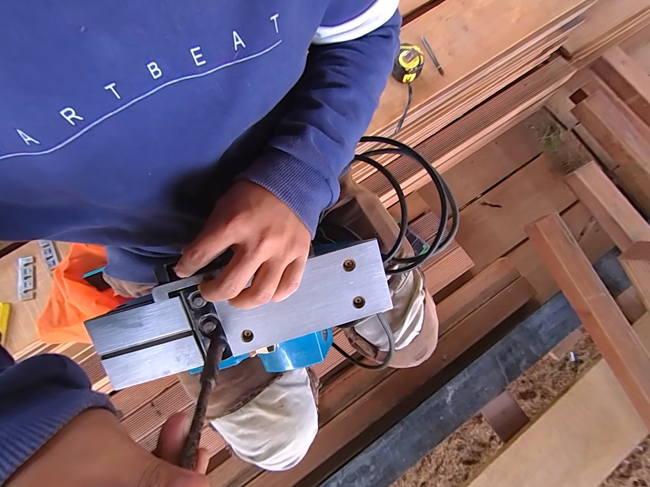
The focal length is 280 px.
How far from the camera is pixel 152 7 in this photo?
6.09 inches

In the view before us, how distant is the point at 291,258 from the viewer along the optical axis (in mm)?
238

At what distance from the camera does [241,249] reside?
8.60 inches

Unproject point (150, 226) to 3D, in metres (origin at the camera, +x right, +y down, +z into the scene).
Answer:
(-0.183, -0.017, 0.290)

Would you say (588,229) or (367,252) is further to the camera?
(588,229)

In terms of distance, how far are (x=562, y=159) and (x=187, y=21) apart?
2.476 meters

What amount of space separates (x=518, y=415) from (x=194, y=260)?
2.860 feet

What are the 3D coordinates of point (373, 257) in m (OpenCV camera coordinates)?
(0.047, 0.014, 0.268)

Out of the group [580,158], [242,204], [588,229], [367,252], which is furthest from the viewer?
[580,158]

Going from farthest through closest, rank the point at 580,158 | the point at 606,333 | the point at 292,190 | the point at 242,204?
the point at 580,158
the point at 606,333
the point at 292,190
the point at 242,204

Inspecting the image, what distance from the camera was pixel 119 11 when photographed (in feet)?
0.487

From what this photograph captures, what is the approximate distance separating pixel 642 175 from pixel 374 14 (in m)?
0.948

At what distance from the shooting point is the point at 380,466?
2.253ft

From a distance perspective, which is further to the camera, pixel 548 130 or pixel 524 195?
pixel 548 130

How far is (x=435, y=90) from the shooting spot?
2.088 ft

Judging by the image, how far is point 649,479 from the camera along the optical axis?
1511mm

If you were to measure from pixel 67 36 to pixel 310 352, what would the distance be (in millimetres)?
291

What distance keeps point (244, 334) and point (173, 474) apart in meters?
0.130

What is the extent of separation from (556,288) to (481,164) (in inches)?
18.44

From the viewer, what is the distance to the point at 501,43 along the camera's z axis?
2.153 feet

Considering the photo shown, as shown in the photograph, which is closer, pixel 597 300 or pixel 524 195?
pixel 597 300

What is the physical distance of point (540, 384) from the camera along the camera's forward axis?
1.547 meters

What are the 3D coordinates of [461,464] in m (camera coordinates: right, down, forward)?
(0.745, 1.209, 1.508)
